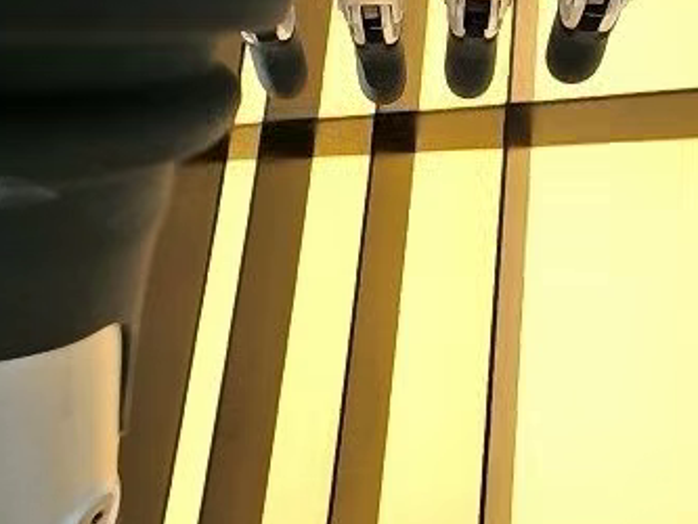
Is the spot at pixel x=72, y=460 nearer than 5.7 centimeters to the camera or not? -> No.
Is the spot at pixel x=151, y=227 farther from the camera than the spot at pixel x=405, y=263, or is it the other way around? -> spot at pixel x=405, y=263
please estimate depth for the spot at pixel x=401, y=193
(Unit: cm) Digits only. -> 90.2
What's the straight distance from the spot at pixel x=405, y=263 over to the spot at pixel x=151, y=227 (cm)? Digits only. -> 80.3
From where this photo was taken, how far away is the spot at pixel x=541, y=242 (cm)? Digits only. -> 81.4
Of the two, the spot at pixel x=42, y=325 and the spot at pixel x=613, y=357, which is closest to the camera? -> spot at pixel x=42, y=325
